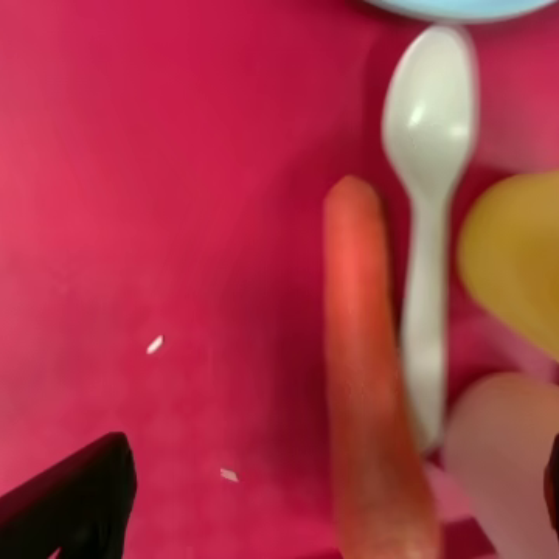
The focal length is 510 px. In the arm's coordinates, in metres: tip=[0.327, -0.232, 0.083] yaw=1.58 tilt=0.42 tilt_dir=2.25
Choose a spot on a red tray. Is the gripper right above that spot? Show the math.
Red tray: at (101, 146)
Where the gripper would land: (259, 327)
Offset right in the image ≈ -0.046 m
Offset up in the image ≈ 0.060 m
Image right, in the arm's axes = (cos(yaw), sin(yaw)) = (cos(1.58), sin(1.58)) = (-0.009, 1.000)
Image up, in the arm's axes = (-sin(yaw), cos(yaw)) = (-1.000, -0.009)
Move = offset right · image right + offset up · image up = -0.046 · (-0.009, 1.000) + 0.060 · (-1.000, -0.009) = (-0.060, -0.047) m
Target = tip + move = (0.327, -0.232) + (-0.060, -0.047) = (0.267, -0.279) m
Length of the move = √((-0.060)² + (-0.047)²) = 0.076 m
Lined up (within 0.02 m)? 0.076 ≥ 0.02, so no
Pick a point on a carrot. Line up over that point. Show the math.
Carrot: at (387, 527)
Where the gripper would land: (259, 327)
Offset right in the image ≈ 0.036 m
Offset up in the image ≈ -0.064 m
Image right, in the arm's axes = (cos(yaw), sin(yaw)) = (cos(1.58), sin(1.58)) = (-0.009, 1.000)
Image up, in the arm's axes = (-sin(yaw), cos(yaw)) = (-1.000, -0.009)
Move = offset right · image right + offset up · image up = 0.036 · (-0.009, 1.000) + (-0.064) · (-1.000, -0.009) = (0.064, 0.037) m
Target = tip + move = (0.327, -0.232) + (0.064, 0.037) = (0.391, -0.195) m
Length of the move = √(0.064² + 0.037²) = 0.074 m
Lined up to begin with (within 0.02 m)? 0.074 ≥ 0.02, so no
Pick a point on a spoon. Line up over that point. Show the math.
Spoon: at (429, 115)
Where the gripper would land: (259, 327)
Offset right in the image ≈ 0.057 m
Offset up in the image ≈ 0.072 m
Image right, in the arm's axes = (cos(yaw), sin(yaw)) = (cos(1.58), sin(1.58)) = (-0.009, 1.000)
Image up, in the arm's axes = (-sin(yaw), cos(yaw)) = (-1.000, -0.009)
Move = offset right · image right + offset up · image up = 0.057 · (-0.009, 1.000) + 0.072 · (-1.000, -0.009) = (-0.073, 0.056) m
Target = tip + move = (0.327, -0.232) + (-0.073, 0.056) = (0.254, -0.176) m
Length of the move = √((-0.073)² + 0.056²) = 0.092 m
Lined up to begin with (within 0.02 m)? 0.092 ≥ 0.02, so no
